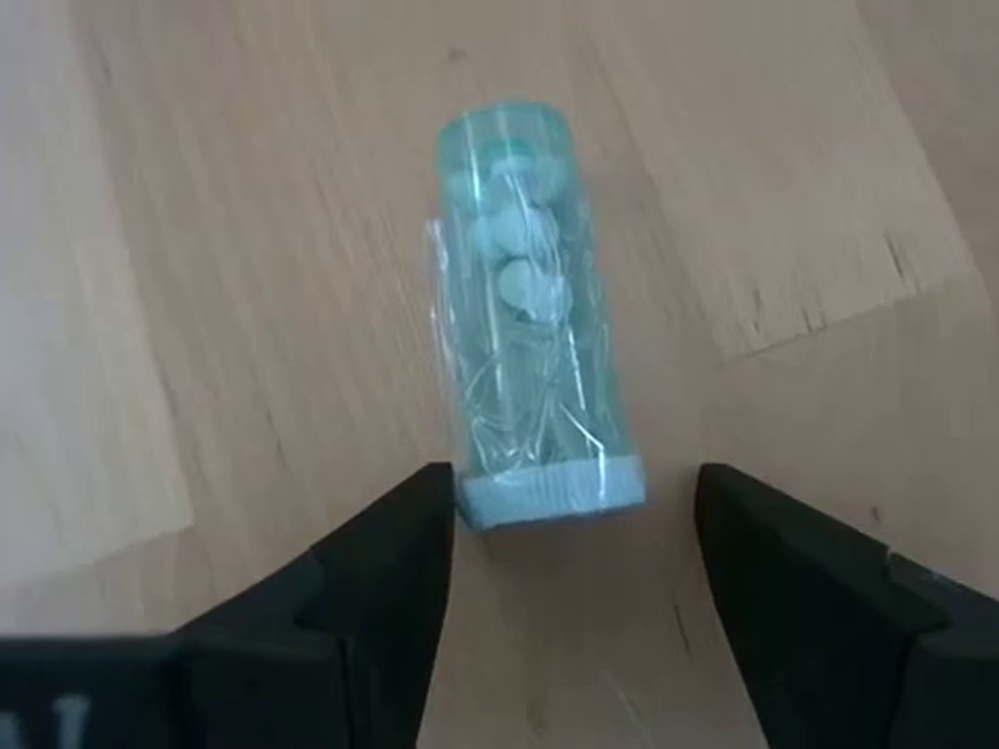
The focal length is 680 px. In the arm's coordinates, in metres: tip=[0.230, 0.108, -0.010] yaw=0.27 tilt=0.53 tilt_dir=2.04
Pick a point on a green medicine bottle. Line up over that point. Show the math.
Green medicine bottle: at (525, 313)
Where the gripper would land: (594, 486)
Gap right in the picture ≈ -0.010 m
Gap up in the picture ≈ 0.027 m
Picture right, in the arm's axes = (cos(yaw), sin(yaw)) = (cos(0.27), sin(0.27)) = (0.964, 0.267)
Picture up, in the arm's axes = (-sin(yaw), cos(yaw)) = (-0.267, 0.964)
Move = gap right * picture right + gap up * picture up = -0.010 * (0.964, 0.267) + 0.027 * (-0.267, 0.964) = (-0.017, 0.023) m
Target = tip + move = (0.230, 0.108) + (-0.017, 0.023) = (0.213, 0.131) m
Distance to move = sqrt((-0.017)^2 + 0.023^2) = 0.029 m
Lined up already (within 0.02 m)? 0.029 >= 0.02, so no
